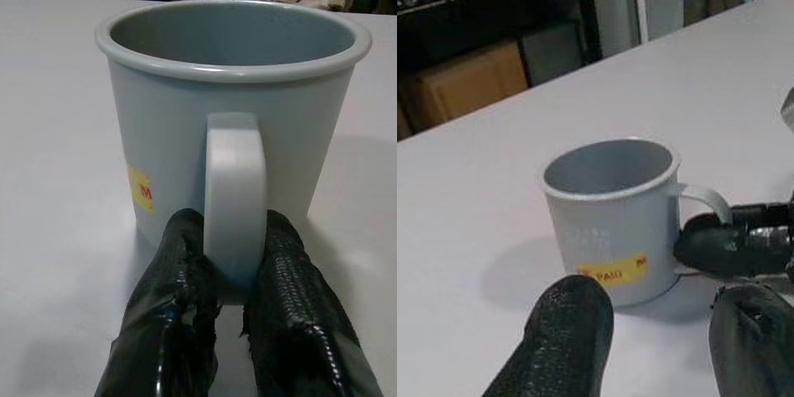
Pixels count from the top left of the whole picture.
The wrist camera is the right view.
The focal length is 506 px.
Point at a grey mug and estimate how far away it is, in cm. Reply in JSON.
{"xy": [611, 218], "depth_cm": 28.1}
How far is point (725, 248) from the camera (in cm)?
28.5
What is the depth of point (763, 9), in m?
0.91
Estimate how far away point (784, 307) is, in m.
0.08
